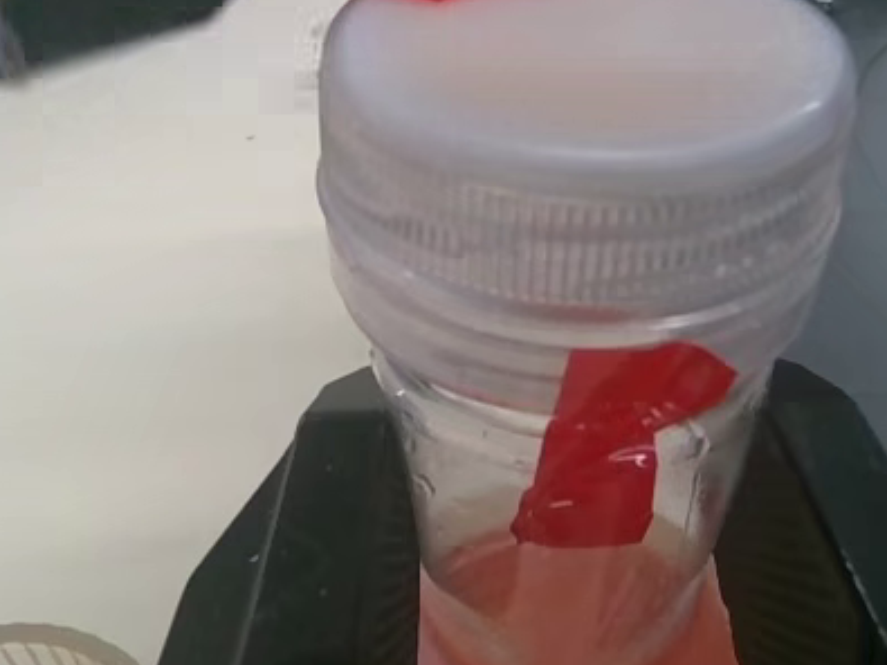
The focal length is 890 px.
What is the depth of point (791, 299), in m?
0.061
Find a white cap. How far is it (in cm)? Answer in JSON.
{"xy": [645, 203], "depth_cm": 5.2}
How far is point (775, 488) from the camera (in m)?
0.069
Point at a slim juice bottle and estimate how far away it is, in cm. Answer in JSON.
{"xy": [600, 281], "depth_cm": 5.4}
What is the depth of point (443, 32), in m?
0.063
